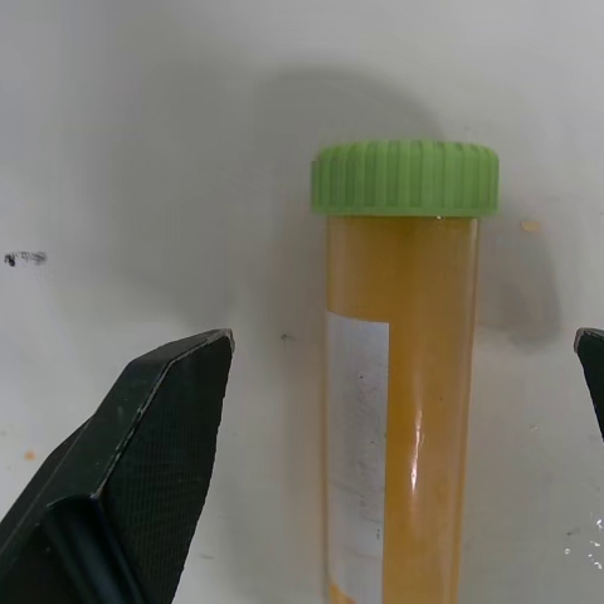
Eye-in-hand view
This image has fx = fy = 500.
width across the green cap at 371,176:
12 millimeters
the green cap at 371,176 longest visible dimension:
34 millimeters
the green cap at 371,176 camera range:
84 millimeters
